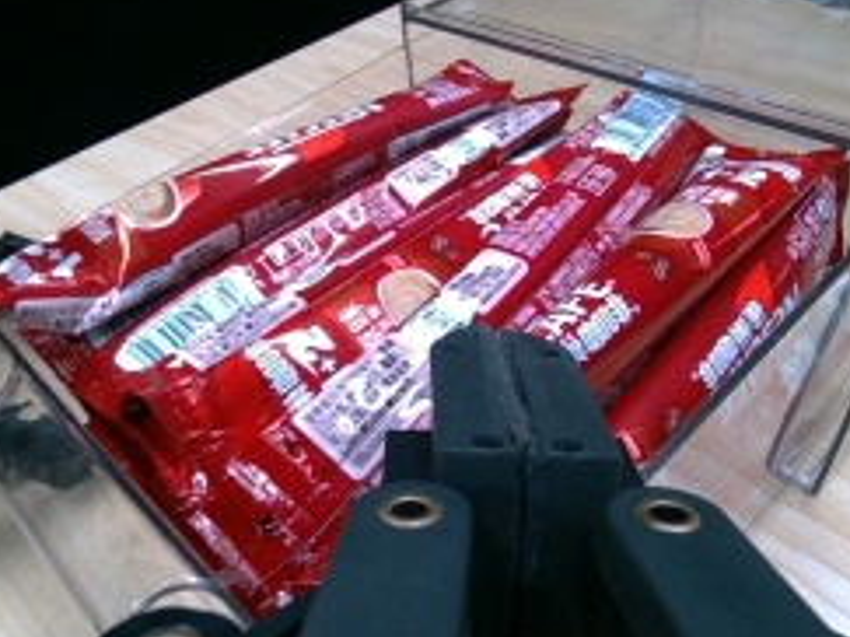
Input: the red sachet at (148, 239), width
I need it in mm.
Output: 19 millimeters
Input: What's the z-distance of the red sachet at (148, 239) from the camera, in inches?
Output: 6.3 inches
